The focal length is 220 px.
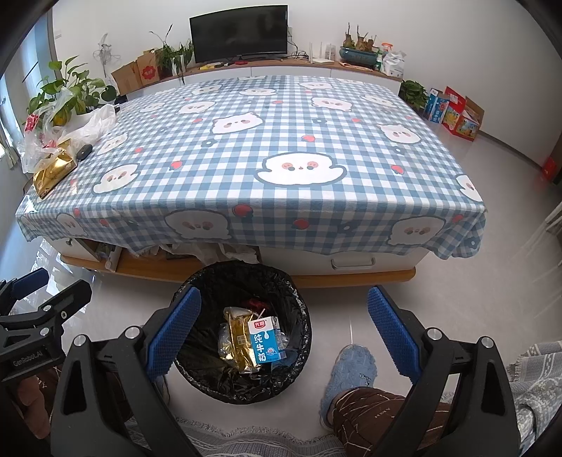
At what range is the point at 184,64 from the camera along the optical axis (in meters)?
1.171

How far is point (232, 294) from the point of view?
1.620 feet

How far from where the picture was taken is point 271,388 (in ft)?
0.956

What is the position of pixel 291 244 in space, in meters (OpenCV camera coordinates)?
(0.008, 0.024, 0.339)

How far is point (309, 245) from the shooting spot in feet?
1.110

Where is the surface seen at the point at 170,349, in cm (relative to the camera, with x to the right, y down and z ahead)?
(-4.8, 5.0, 7.0)

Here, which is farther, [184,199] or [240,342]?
[240,342]

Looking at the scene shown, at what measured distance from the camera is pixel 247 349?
0.463 metres

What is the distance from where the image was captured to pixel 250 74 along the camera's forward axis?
49.79 inches

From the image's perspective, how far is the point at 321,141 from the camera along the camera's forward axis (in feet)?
1.132

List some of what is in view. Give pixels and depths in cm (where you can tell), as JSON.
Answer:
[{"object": "black liner", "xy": [299, 306], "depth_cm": 38.6}, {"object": "blue checked cloth", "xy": [281, 141], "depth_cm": 34.3}, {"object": "gold foil bag", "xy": [53, 172]}]

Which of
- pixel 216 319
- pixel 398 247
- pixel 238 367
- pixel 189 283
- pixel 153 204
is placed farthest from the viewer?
pixel 216 319

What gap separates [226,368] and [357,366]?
345 millimetres

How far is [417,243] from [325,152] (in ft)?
0.745

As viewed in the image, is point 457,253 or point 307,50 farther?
point 307,50

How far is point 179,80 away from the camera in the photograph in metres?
1.224

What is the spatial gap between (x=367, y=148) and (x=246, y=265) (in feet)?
1.051

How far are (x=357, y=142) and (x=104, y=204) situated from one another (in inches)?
17.84
